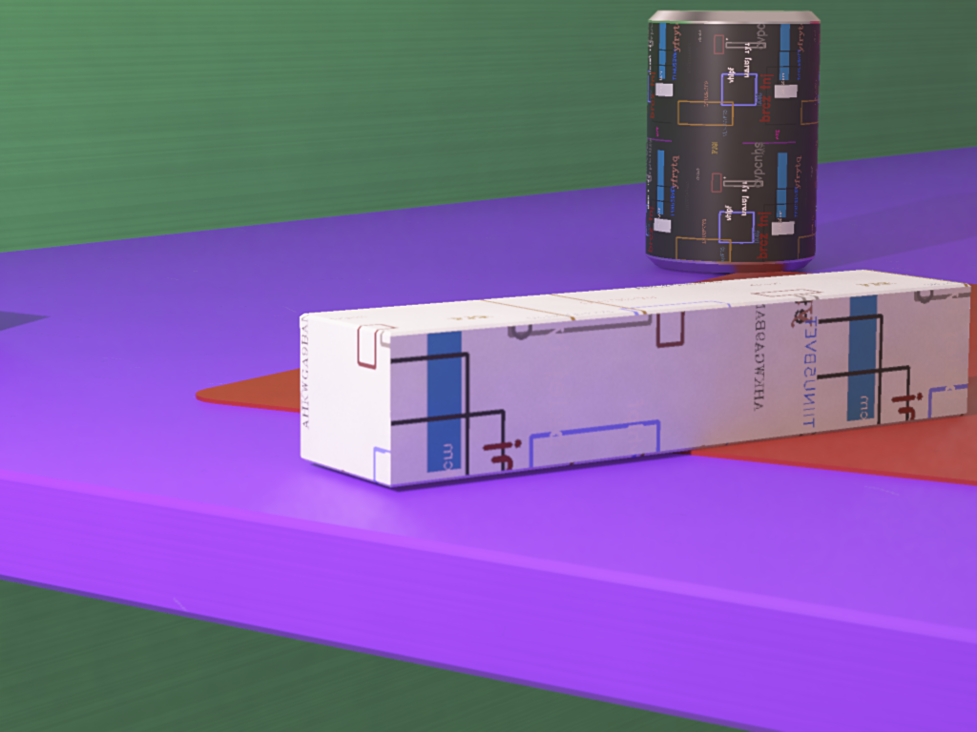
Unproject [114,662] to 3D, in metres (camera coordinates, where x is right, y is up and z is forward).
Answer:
(-0.184, -0.146, 1.242)

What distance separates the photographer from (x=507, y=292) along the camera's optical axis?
101.3 cm

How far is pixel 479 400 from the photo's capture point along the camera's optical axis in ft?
2.032

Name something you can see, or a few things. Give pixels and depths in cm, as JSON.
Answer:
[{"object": "box", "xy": [626, 372], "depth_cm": 64.4}]

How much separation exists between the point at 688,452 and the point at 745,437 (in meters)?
0.019

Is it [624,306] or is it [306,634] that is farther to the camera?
[624,306]

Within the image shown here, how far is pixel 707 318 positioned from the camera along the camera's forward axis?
25.85 inches

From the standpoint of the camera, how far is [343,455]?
2.051 ft

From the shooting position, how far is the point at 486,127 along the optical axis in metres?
1.449

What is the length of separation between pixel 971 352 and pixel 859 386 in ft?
0.533

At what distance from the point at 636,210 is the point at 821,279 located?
0.678m

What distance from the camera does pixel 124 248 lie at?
117.8cm

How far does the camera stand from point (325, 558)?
1.881 ft

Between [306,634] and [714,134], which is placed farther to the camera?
[714,134]

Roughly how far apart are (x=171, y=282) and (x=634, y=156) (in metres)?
0.587

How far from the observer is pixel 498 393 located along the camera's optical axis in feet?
2.042

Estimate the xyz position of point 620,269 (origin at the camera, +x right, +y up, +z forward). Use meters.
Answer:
(0.057, 0.042, 1.097)
